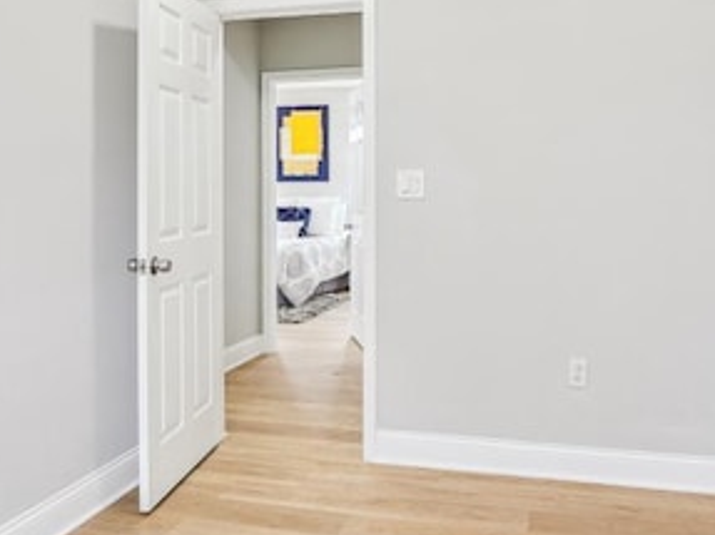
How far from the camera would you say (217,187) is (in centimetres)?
307

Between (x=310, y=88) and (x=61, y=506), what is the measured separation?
6354 mm

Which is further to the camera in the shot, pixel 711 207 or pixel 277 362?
pixel 277 362

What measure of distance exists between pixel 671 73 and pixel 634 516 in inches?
68.1

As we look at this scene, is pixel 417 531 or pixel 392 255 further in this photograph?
pixel 392 255

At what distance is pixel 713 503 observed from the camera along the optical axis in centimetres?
253

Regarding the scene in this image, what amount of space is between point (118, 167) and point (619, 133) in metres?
2.06

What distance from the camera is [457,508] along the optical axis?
101 inches

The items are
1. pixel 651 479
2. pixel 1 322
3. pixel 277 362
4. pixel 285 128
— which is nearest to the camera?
pixel 1 322

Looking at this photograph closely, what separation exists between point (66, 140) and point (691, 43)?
2445 millimetres

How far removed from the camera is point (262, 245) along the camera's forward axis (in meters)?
4.83

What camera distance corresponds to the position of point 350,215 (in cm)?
789

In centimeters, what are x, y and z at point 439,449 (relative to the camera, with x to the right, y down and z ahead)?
(37, 78, 292)

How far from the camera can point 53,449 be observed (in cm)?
245

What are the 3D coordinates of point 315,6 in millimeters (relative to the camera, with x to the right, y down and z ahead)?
(-189, -1217, 2870)

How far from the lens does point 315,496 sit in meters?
2.71

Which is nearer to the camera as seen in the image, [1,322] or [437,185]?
[1,322]

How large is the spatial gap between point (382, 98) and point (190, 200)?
0.95 meters

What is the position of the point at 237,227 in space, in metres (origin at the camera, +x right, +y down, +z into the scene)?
(-0.81, -0.30, 4.50)

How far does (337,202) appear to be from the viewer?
7871 mm

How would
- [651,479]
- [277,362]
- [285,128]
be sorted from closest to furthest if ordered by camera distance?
[651,479] → [277,362] → [285,128]

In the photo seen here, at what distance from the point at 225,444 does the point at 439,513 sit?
3.89 feet

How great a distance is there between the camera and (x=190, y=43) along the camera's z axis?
8.98ft
